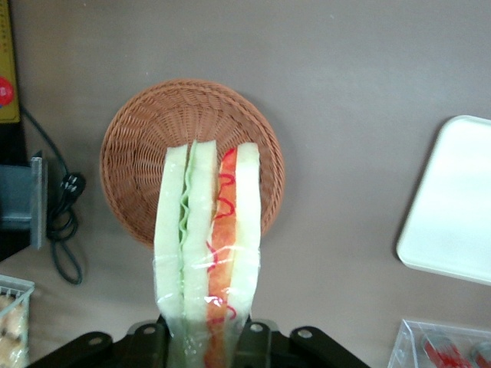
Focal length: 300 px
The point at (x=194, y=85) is 0.049 metres above the table.
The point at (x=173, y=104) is 0.021 metres above the table.
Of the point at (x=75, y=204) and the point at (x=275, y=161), the point at (x=75, y=204) is lower.
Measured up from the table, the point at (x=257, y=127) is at 0.050 metres.
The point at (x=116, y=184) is 0.040 metres above the table.
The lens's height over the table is 0.498 metres.
